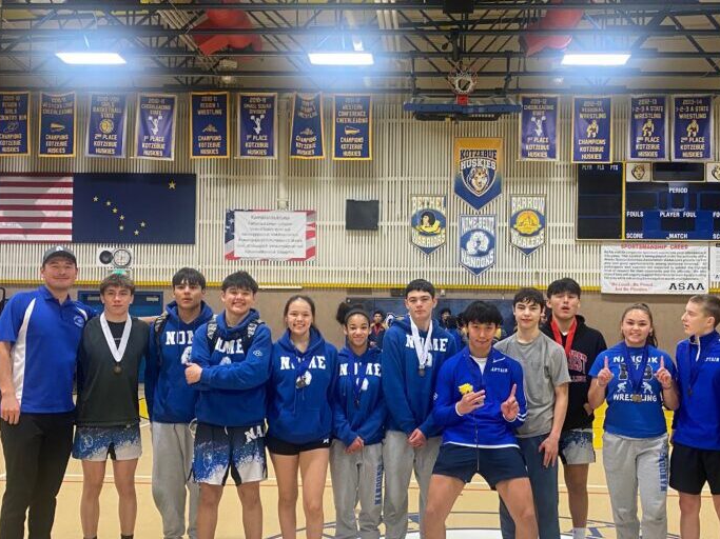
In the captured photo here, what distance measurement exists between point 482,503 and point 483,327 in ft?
10.2

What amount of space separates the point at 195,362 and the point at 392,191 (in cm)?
1456

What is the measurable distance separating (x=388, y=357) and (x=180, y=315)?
4.99ft

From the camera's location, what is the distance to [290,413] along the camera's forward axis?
15.4 feet

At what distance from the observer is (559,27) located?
13921mm

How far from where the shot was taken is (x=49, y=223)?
63.3 feet

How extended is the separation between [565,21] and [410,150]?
19.3 ft

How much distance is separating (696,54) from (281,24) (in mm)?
9292

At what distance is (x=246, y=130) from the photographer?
702 inches

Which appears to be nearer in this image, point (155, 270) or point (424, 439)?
point (424, 439)

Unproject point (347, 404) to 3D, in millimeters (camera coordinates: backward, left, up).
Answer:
(-4901, 80, -894)

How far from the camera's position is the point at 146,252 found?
19.1 metres

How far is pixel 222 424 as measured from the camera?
4658 mm

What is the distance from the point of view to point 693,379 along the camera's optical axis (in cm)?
466

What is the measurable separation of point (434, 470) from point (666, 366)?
5.53 feet

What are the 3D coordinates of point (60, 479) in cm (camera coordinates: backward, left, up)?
(-487, 190, -134)

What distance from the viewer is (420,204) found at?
61.3 feet

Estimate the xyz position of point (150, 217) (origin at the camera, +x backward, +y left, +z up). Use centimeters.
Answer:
(-1914, 528, 132)

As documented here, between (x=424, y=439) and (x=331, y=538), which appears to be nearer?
(x=424, y=439)

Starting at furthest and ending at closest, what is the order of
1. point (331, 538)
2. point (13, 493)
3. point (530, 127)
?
point (530, 127) → point (331, 538) → point (13, 493)

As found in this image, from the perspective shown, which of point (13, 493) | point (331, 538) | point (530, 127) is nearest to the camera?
point (13, 493)

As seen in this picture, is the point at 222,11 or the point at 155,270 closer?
the point at 222,11

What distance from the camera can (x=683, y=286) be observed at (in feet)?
58.0
